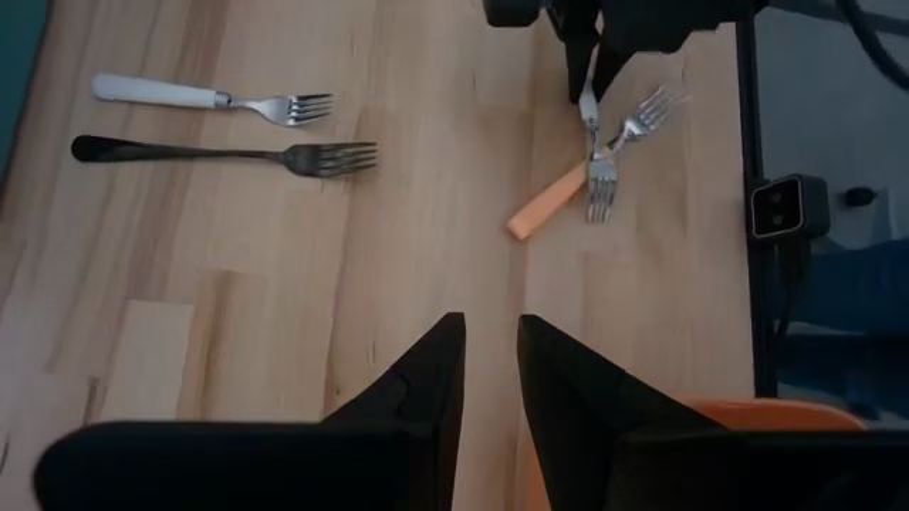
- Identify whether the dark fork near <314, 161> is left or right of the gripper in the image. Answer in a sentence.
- The dark fork near <314, 161> is positioned to the gripper's left.
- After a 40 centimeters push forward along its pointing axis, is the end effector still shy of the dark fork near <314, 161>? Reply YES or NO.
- NO
